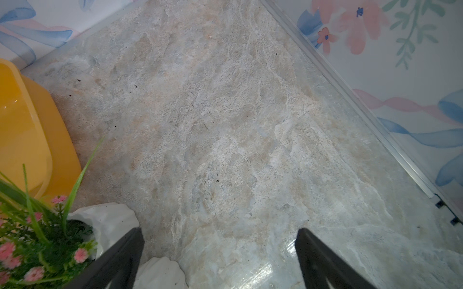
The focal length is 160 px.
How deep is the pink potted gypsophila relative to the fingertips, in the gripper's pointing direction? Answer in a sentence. The axial distance from the jaws to the pink potted gypsophila is 3.2cm.
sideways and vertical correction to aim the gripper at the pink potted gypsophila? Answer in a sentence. The sideways and vertical offset from the gripper's axis to the pink potted gypsophila is 16.7cm left and 6.5cm down.
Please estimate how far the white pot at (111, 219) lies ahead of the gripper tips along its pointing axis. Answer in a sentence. The approach depth from the fingertips to the white pot at (111, 219) is about 9.8cm.
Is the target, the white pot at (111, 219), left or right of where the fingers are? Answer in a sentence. Horizontally, the white pot at (111, 219) is offset from the gripper to the left.
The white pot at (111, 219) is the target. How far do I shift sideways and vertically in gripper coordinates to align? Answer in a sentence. The alignment correction needed for the white pot at (111, 219) in gripper coordinates is 15.7cm left and 10.3cm down.
